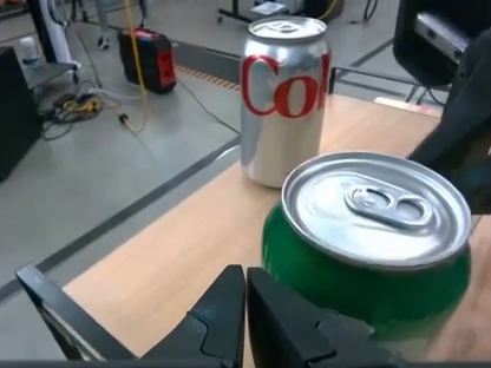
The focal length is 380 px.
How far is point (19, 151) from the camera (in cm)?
224.2
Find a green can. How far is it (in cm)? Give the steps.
Location: (367, 224)
Edges: (283, 184), (465, 291)
Size in pixels = √((465 − 283)² + (291 − 184)²) = 211 px
Real size ≈ 6.5 cm
Distance = focal length × real size / size in pixels = 380 × 6.5 / 211 = 11.7 cm
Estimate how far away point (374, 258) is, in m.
0.108
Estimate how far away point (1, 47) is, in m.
2.111
